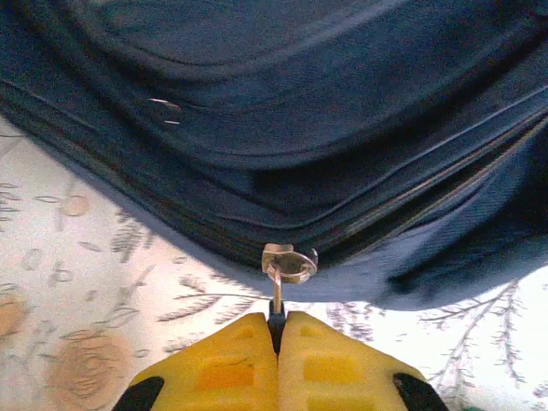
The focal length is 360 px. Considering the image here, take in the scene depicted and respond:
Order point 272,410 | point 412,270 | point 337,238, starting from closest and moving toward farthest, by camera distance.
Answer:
point 272,410
point 337,238
point 412,270

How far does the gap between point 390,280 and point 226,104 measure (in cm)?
9.3

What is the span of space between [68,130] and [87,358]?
85 mm

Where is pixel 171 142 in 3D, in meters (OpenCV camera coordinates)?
(-0.037, -0.023, 0.132)

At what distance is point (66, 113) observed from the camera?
130 millimetres

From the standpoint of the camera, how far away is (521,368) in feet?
0.515

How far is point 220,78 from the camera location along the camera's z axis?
131 millimetres

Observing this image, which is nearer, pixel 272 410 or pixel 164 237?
pixel 272 410

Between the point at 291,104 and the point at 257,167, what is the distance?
0.088 ft

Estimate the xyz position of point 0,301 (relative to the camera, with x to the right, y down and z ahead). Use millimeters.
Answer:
(-104, 36, 136)

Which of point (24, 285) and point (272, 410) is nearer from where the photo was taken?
point (272, 410)

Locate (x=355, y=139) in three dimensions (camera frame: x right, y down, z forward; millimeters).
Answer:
(29, -24, 130)

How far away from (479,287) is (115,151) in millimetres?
159

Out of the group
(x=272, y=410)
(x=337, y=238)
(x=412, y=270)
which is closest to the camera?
(x=272, y=410)

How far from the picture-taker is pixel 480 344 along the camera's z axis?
0.157 meters

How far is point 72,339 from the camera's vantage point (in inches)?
5.35

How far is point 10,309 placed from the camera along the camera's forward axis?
136 mm

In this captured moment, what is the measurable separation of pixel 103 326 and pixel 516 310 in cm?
17.7

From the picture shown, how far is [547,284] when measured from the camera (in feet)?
0.554

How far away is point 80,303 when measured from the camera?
140mm

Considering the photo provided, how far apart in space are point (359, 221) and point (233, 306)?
2.47 inches

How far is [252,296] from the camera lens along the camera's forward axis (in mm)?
149
